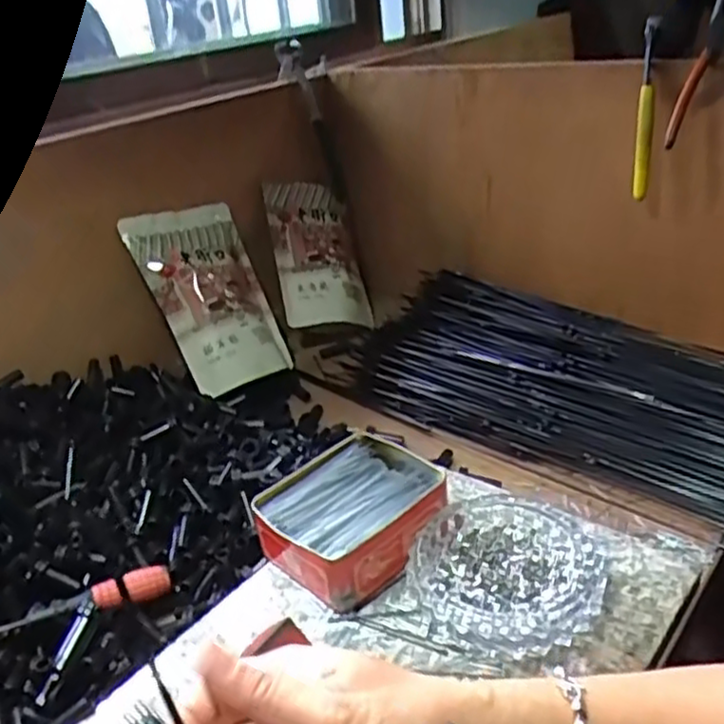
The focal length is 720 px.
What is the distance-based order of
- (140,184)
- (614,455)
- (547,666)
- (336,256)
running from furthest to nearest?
(336,256)
(140,184)
(614,455)
(547,666)

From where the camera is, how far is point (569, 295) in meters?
1.01

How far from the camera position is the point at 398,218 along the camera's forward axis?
3.298 ft

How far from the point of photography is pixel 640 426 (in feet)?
2.06

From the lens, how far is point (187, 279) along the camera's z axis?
2.552 feet

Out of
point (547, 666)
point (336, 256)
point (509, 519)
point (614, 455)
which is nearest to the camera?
point (547, 666)

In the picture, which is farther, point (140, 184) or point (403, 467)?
point (140, 184)

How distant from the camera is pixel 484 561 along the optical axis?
502mm

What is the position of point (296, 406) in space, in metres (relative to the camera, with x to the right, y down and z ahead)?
(-0.072, 0.049, 0.793)

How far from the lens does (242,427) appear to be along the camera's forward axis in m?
0.66

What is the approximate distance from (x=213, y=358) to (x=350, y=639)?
374 mm

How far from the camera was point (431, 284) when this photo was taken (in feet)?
3.08

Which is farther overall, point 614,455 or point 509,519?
point 614,455

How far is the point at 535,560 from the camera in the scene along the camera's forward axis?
49.8 cm

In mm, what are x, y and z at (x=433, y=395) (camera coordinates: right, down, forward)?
(74, 35, 740)

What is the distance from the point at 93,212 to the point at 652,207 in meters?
0.61

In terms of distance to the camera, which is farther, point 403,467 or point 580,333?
point 580,333

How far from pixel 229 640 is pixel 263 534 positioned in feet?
0.25

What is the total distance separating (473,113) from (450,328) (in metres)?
0.24

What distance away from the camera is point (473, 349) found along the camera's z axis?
2.527ft

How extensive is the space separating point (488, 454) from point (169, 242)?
1.350 ft

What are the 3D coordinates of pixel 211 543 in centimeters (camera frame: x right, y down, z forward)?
(-11.8, 14.2, 56.3)

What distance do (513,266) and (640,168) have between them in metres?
0.33
